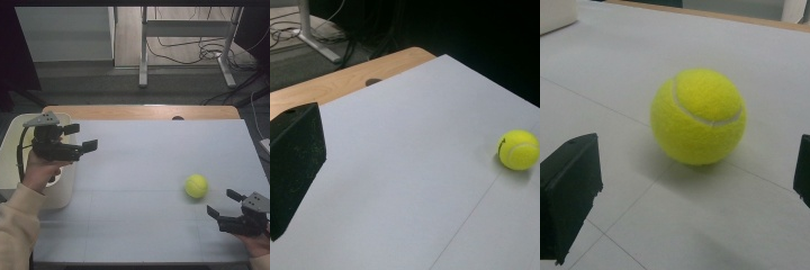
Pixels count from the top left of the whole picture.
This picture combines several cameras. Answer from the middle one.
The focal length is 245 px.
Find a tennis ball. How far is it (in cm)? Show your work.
Location: (519, 150)
Endpoints: (519, 130), (519, 170)
Span in pixels = 170 - 130 = 40 px
Actual span ≈ 6.5 cm
Distance = focal length * actual span / span in pixels = 245 * 6.5 / 40 = 39.8 cm
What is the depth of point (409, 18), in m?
1.564
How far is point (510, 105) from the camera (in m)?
0.581
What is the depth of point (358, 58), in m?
1.919
